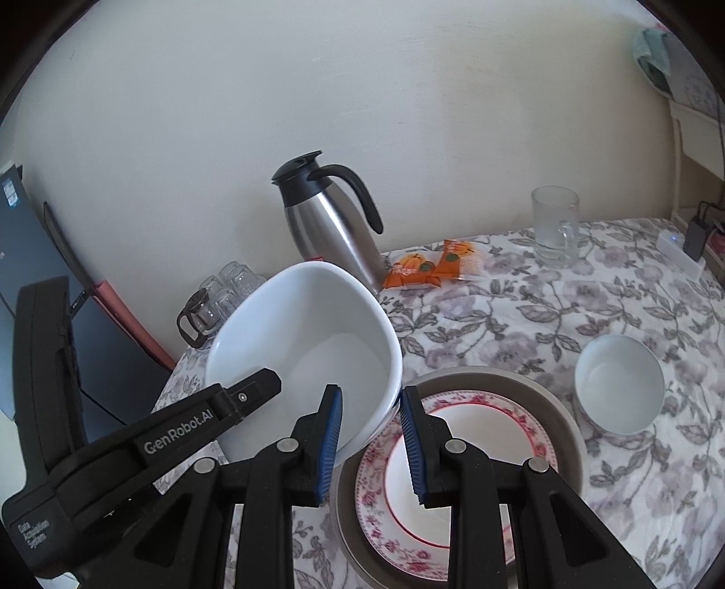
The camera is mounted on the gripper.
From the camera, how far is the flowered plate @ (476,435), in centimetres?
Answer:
Roughly 23.5 centimetres
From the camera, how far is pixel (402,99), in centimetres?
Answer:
Roughly 37.9 centimetres
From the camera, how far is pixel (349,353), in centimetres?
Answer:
Roughly 17.8 centimetres
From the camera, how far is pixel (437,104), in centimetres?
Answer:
Roughly 37.3 centimetres
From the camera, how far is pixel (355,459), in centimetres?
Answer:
Roughly 24.7 centimetres
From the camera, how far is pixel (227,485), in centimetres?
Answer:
Roughly 6.2 centimetres
